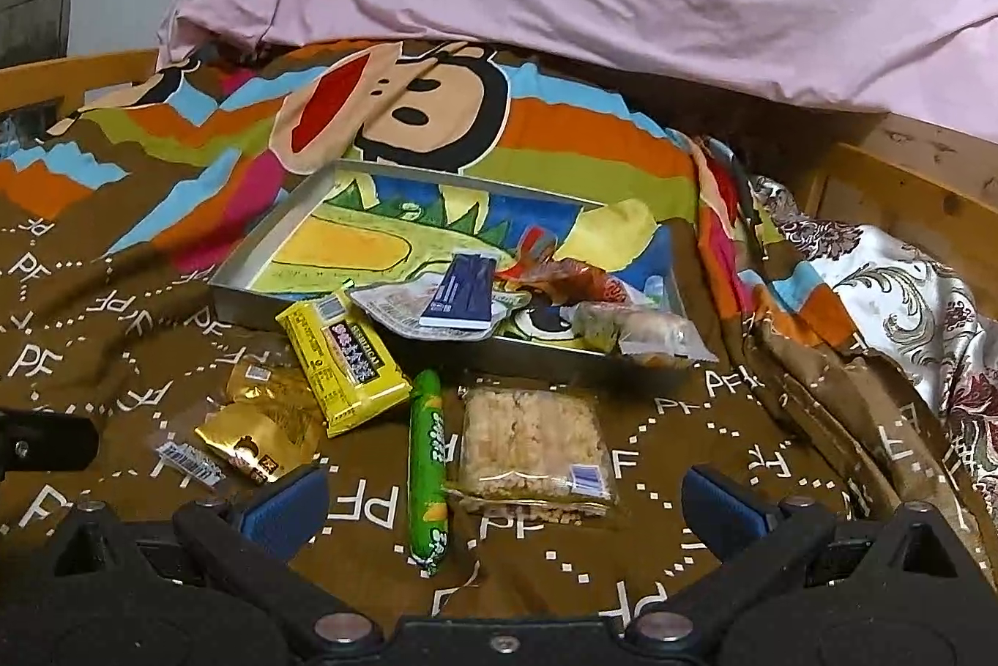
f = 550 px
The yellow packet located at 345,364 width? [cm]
5.1 centimetres

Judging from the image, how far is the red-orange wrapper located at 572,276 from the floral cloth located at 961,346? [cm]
31.1 centimetres

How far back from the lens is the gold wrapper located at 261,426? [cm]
25.0 centimetres

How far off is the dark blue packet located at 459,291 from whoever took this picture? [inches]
15.4 inches

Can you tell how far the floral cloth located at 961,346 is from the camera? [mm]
292 millimetres

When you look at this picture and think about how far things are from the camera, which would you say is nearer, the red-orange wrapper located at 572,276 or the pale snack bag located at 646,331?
The pale snack bag

